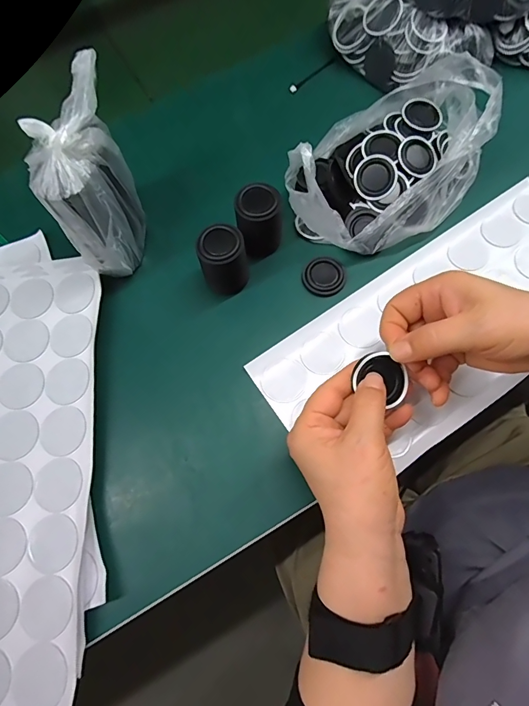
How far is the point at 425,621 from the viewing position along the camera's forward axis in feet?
0.82

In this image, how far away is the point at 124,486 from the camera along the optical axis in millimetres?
312

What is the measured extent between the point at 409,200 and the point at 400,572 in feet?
0.94

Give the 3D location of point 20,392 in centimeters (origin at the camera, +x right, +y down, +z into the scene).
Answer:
(-20.6, 3.3, 33.4)

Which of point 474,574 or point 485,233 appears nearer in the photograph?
point 474,574

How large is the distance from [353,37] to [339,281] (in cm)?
27.9

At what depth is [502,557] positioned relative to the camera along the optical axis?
1.019 feet

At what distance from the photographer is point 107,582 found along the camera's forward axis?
28.3 centimetres

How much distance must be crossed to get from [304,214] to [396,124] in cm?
13.9

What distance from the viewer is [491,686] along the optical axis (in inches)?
7.93

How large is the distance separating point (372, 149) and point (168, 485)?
346 mm

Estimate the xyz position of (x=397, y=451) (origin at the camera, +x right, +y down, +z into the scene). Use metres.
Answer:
(0.105, 0.078, 0.311)

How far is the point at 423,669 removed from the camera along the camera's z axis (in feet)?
0.87

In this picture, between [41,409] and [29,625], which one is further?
[41,409]

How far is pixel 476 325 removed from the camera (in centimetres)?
23.6

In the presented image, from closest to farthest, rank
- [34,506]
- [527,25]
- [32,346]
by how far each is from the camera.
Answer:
[34,506]
[32,346]
[527,25]

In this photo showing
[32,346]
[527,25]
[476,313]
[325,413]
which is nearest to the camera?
[476,313]

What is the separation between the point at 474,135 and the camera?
33.2 cm

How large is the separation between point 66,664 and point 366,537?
0.22m

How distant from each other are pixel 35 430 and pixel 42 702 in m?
0.18

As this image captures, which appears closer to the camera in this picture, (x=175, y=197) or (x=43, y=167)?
(x=43, y=167)

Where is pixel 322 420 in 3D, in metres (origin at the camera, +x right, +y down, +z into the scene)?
(0.038, 0.045, 0.262)

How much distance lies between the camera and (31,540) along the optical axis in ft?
0.97
